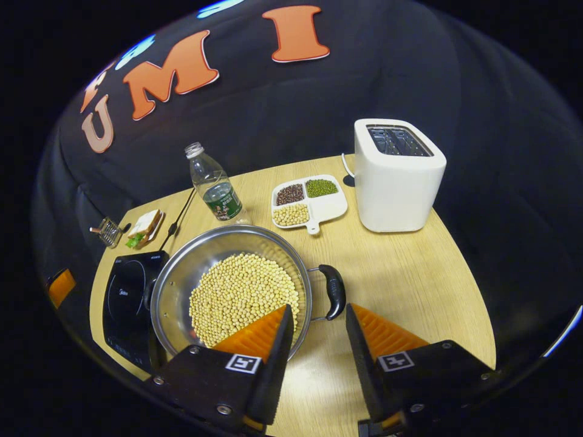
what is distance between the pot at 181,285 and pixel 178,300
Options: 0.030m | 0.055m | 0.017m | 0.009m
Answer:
0.030m
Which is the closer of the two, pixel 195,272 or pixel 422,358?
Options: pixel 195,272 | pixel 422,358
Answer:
pixel 422,358
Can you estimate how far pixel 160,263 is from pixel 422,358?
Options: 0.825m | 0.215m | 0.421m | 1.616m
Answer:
0.421m
